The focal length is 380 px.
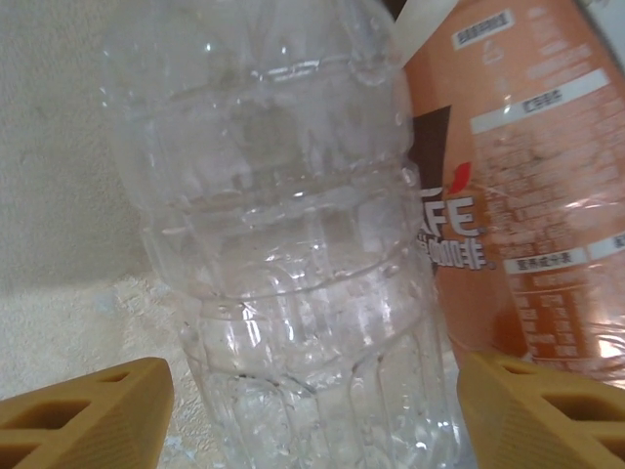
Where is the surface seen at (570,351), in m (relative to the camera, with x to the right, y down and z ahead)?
(0.057, 0.026, 0.082)

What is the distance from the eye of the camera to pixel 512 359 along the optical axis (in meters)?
0.083

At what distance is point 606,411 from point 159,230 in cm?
11.5

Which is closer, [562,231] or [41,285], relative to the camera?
[562,231]

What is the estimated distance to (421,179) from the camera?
3.62 inches

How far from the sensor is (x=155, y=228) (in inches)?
4.58

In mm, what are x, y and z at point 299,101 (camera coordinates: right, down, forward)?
(-3, -36, 104)

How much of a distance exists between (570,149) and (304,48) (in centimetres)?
6.8

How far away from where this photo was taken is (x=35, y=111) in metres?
0.107

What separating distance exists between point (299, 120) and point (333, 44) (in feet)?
0.071

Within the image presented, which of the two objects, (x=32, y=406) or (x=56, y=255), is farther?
(x=56, y=255)

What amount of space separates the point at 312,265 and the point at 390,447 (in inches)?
3.21

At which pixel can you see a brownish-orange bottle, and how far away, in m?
(528, 195), 0.078 m

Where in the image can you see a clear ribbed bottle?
[283, 245]

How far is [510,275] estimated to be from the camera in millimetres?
84

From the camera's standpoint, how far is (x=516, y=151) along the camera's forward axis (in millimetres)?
77

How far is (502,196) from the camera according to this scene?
8.0 centimetres

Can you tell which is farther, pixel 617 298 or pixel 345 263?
pixel 345 263

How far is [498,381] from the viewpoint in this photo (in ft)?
0.247
